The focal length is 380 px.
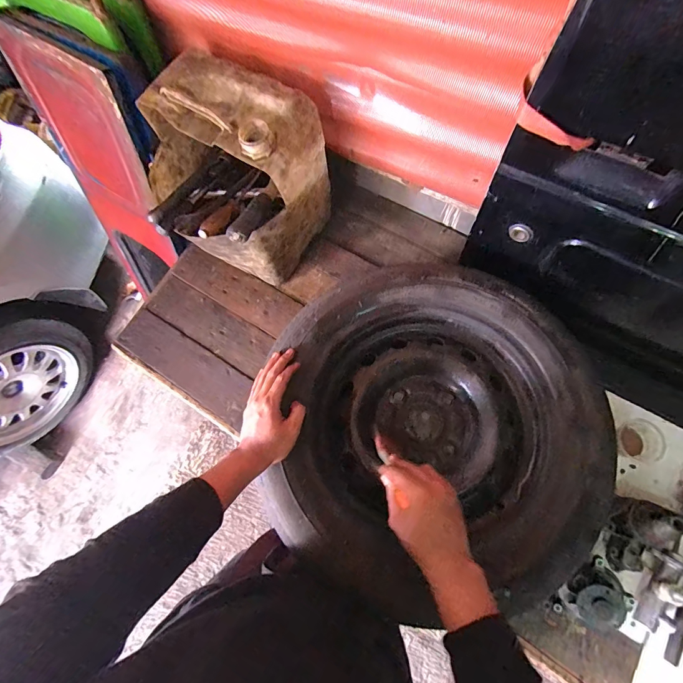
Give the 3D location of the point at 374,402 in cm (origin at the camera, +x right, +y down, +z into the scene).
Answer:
(5.4, 10.2, 63.2)

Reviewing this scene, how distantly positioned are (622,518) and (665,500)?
4.50 inches

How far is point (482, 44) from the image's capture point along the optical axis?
18.46 inches

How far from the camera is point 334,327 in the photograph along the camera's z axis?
0.618 meters

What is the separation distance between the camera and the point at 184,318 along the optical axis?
84.3 cm

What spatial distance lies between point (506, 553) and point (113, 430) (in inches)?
58.91

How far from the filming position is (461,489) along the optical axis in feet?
1.840

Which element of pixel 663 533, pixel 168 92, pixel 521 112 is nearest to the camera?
pixel 521 112

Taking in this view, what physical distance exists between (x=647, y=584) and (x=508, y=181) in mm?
660

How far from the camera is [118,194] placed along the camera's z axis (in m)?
1.071

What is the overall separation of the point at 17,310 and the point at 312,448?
3.778 feet

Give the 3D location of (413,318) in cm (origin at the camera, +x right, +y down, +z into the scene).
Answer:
(12.2, -4.0, 64.6)

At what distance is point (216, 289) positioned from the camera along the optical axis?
0.855 meters

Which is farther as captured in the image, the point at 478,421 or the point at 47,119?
the point at 47,119

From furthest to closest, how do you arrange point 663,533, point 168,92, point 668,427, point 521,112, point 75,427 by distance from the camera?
point 75,427 → point 668,427 → point 168,92 → point 663,533 → point 521,112

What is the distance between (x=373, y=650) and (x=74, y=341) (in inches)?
57.51

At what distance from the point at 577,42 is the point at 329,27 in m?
0.359

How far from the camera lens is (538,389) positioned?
57.7 centimetres

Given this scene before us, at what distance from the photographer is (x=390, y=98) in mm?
609

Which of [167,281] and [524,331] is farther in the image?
[167,281]

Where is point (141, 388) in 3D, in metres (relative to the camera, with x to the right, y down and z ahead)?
(-0.810, 0.190, 1.541)

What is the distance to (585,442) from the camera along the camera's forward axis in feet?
1.724
